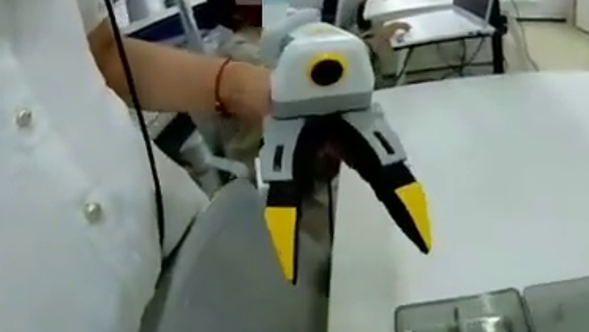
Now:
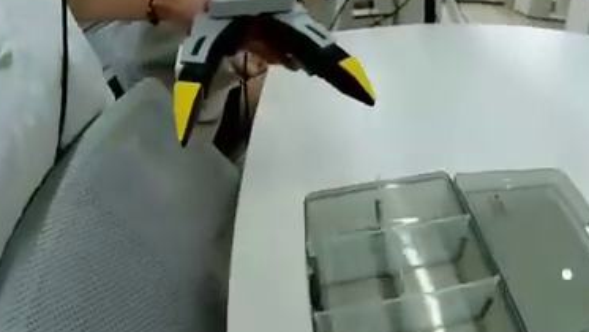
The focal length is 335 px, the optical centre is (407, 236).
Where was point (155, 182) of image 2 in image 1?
[254, 282]
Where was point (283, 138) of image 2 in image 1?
[366, 223]
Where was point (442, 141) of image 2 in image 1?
[514, 233]
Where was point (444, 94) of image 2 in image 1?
[516, 172]
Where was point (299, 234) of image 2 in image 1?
[386, 330]
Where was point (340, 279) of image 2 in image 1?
out of view
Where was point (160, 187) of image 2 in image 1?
[259, 286]
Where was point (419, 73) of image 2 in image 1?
[491, 145]
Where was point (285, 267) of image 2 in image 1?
out of view
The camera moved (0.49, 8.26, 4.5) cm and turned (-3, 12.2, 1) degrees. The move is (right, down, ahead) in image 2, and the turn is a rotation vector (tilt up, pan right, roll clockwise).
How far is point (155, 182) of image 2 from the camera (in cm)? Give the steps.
Same point in image 1: (254, 282)
Lens distortion: too large to triangulate
Depth by eye ≈ 23.3 cm
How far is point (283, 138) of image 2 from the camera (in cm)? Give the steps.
Same point in image 1: (366, 223)
Lens distortion: too large to triangulate
Depth by eye ≈ 38.5 cm
